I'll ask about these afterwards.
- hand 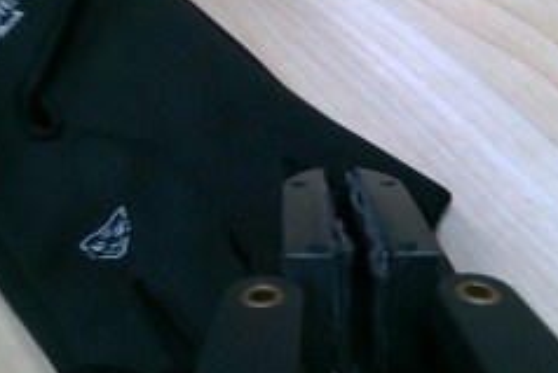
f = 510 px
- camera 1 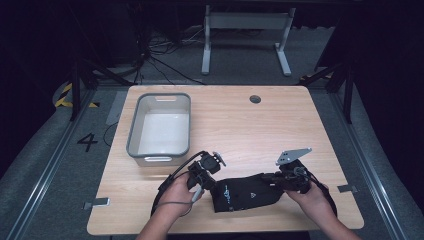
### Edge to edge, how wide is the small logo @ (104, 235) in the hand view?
1.6 cm.

